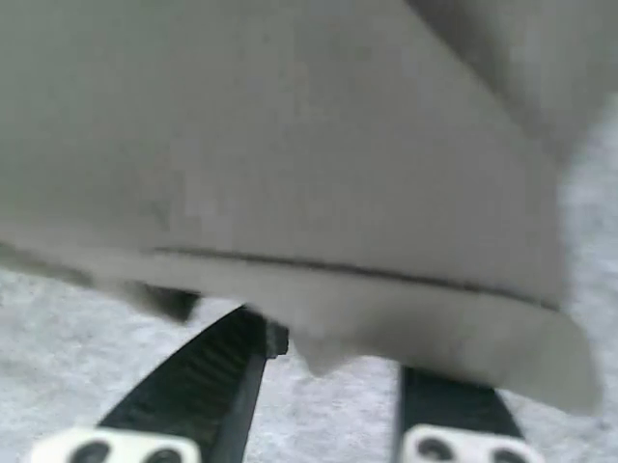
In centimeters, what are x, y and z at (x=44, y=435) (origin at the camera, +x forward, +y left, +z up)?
(16.7, 10.5, -7.9)

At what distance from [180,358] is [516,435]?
7.0 cm

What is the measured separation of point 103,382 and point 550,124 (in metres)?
0.150

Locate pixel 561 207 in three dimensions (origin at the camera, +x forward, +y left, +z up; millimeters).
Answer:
(97, -54, 5)

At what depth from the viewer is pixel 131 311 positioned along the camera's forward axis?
0.416 ft

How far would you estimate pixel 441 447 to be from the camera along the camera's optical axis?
76mm

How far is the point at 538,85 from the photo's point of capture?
0.082m

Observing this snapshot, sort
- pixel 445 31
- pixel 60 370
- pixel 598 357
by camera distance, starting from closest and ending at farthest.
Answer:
pixel 445 31 → pixel 598 357 → pixel 60 370

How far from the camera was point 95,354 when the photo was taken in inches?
5.47

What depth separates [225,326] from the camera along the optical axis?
11.3cm

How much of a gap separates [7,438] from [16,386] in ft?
0.127

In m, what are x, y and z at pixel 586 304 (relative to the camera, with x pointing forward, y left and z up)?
(0.111, -0.068, -0.018)

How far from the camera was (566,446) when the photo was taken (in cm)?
14.5

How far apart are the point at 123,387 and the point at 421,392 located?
0.344 ft

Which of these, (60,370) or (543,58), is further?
(60,370)

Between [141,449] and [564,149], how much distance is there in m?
0.097

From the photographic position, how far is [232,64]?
84 millimetres

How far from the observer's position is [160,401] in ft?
0.276

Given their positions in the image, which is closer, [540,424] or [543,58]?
[543,58]

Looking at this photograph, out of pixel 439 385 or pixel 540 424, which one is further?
pixel 540 424

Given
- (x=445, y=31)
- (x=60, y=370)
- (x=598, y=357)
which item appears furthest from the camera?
(x=60, y=370)

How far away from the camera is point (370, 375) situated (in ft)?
0.439
